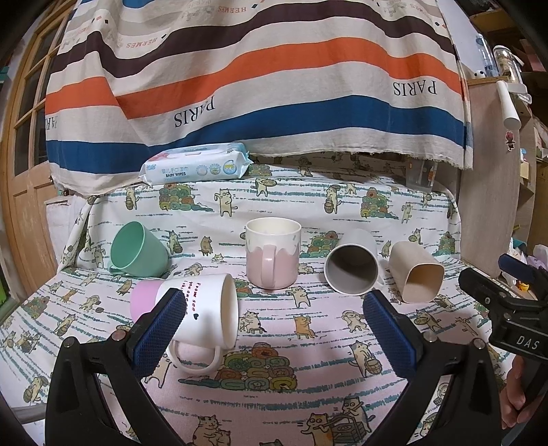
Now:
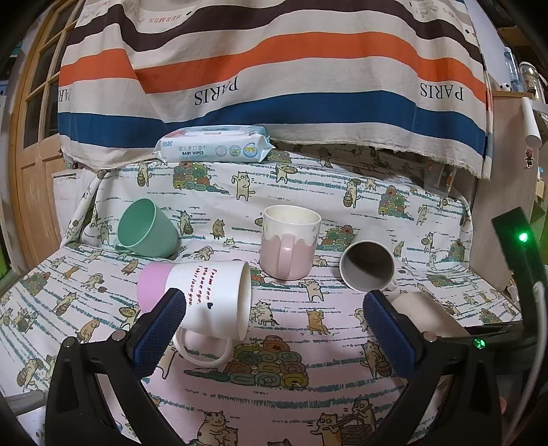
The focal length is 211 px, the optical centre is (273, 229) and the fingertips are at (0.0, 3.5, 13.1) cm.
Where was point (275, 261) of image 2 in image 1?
[259, 272]
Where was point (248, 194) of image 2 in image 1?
[231, 209]
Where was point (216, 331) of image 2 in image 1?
[204, 340]
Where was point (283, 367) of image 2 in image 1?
[272, 372]
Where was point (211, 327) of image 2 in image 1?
[200, 336]
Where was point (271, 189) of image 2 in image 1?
[252, 203]
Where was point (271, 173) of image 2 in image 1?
[251, 188]
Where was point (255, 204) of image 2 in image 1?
[239, 219]
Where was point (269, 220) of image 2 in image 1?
[250, 233]
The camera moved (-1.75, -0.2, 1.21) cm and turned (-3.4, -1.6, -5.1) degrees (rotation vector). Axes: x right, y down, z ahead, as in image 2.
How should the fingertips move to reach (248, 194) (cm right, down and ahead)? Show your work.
Same point in image 1: (231, 209)
Lens distortion: small
Without the rotation = (231, 209) rotated by (3.4, 1.6, 5.1) degrees = (239, 193)
Shift in x = 239 - 248 = -9 px, too small to triangulate
Estimated depth: about 36.2 cm
Right of the camera = (x - centre x) * depth / focal length = (248 - 273) * 36.2 / 211 = -4.3 cm
Down from the camera = (y - centre y) * depth / focal length = (194 - 229) * 36.2 / 211 = -6.0 cm
Offset = (right, down, depth) - fingertips = (-4.3, -6.0, 36.2) - (0.0, 3.5, 13.1) = (-4.3, -9.5, 23.1) cm
Would closing now pinch that exact spot? no
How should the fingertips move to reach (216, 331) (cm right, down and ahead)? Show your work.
Same point in image 1: (204, 340)
Lens distortion: too large to triangulate
Estimated depth: about 16.3 cm
Right of the camera: about -4.9 cm
Down from the camera: about 8.8 cm
Offset = (right, down, depth) - fingertips = (-4.9, 8.8, 16.3) - (0.0, 3.5, 13.1) = (-4.9, 5.3, 3.2) cm
Would closing now pinch that exact spot? no
